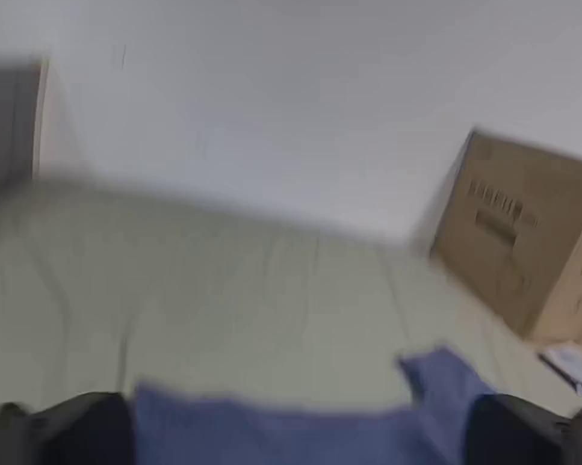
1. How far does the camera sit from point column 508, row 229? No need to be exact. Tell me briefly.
Estimated at 870 millimeters.
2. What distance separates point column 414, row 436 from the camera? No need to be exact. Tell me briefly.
Estimated at 361 millimeters.
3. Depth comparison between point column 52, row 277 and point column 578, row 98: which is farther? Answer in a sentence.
My answer is point column 578, row 98.
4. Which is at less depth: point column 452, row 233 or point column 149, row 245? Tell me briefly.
Point column 149, row 245, by the look of it.
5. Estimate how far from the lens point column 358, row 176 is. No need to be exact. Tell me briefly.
1165 millimeters from the camera.
